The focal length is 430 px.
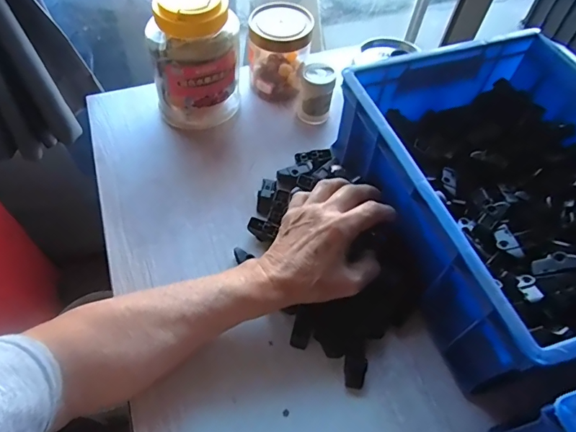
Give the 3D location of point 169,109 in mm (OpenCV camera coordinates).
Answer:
(-166, -149, 581)

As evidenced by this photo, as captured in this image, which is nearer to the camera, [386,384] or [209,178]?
[386,384]

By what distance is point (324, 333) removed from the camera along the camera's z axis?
17.19 inches

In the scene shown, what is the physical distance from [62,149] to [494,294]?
37.92 inches

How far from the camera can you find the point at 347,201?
42.7 centimetres

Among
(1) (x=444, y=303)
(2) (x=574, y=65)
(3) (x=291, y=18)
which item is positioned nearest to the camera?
(1) (x=444, y=303)

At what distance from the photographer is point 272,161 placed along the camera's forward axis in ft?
1.842

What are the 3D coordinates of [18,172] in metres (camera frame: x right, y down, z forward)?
(-0.631, -0.103, 0.941)

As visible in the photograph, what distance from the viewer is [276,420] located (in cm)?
39.6

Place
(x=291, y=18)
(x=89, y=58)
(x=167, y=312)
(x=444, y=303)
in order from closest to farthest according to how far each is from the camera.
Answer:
(x=167, y=312) → (x=444, y=303) → (x=291, y=18) → (x=89, y=58)

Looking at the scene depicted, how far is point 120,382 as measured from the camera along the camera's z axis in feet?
1.180

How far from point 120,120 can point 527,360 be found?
1.767ft

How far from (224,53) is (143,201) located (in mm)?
208

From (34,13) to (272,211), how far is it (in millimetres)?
465

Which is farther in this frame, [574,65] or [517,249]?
[574,65]

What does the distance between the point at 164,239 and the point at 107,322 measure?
0.148 meters

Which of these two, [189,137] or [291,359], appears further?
[189,137]

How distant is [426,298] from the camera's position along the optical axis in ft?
1.431

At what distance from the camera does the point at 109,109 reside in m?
0.588

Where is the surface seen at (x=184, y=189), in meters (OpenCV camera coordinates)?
(-0.132, -0.034, 0.532)

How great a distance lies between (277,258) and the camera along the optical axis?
1.346ft

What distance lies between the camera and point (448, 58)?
0.516 meters
